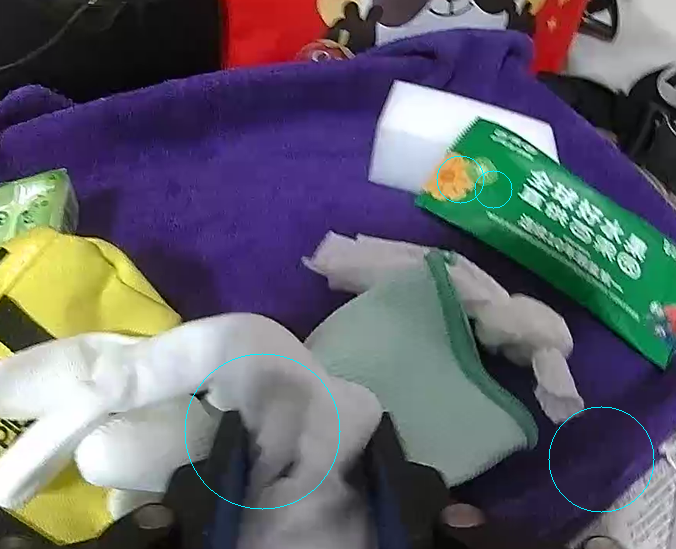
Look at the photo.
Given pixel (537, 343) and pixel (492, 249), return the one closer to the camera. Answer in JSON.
{"result": "pixel (537, 343)"}
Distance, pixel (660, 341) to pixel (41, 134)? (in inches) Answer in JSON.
{"result_in": 10.5}
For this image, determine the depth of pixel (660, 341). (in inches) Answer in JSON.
{"result_in": 6.0}
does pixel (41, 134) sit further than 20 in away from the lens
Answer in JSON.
{"result": false}
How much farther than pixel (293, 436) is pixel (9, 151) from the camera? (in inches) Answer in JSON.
{"result_in": 2.6}
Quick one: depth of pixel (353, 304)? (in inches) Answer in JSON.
{"result_in": 5.7}
